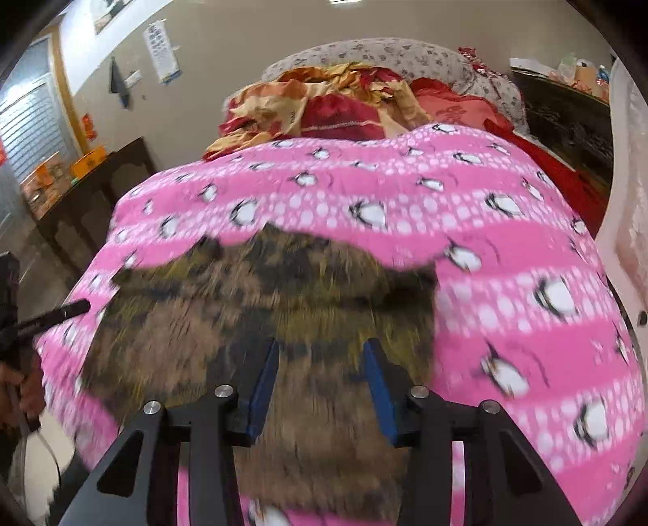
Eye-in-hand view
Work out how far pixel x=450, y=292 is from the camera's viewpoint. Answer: About 22.9 cm.
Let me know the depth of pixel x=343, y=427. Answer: About 16.0 cm.
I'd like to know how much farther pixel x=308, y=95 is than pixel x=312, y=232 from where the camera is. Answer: About 35.6 cm.
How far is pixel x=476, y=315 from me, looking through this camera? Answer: About 20.3 cm.
